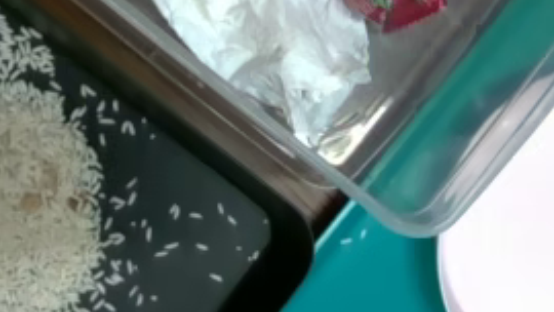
The camera sees the spot at pixel (530, 46) at a depth of twelve inches.
In this image, the depth of the spot at pixel (440, 292) is roughly fifteen inches.
The segment joining the spot at pixel (349, 70) and the spot at pixel (518, 19) has a length of four inches.
The range from the camera to the spot at pixel (290, 183) is fourteen inches.
The estimated distance from the spot at pixel (530, 46) to the spot at pixel (150, 95) is seven inches.
From the lens, the spot at pixel (518, 19) is about thirteen inches away.
